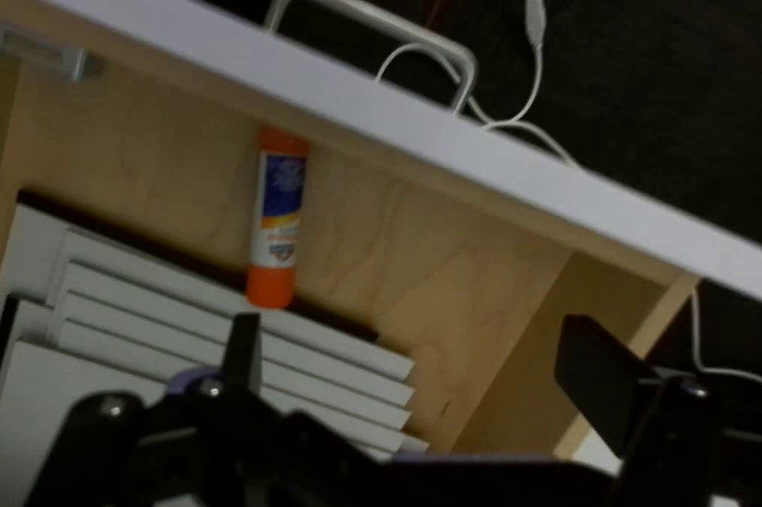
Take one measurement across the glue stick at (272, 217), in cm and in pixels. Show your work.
True span ≈ 2.3 cm
Edges: (258, 216), (299, 220)
Span in pixels = sqrt((299 - 258)^2 + (220 - 216)^2) = 41 px
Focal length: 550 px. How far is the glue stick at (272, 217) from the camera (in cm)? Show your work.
Distance = focal length * true span / span in pixels = 550 * 2.3 / 41 = 30.9 cm
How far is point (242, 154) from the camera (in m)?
0.32
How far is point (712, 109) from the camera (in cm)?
103.3
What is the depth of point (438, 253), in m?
0.34
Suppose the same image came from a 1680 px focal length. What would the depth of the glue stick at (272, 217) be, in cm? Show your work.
Distance = focal length * true span / span in pixels = 1680 * 2.3 / 41 = 94.2 cm
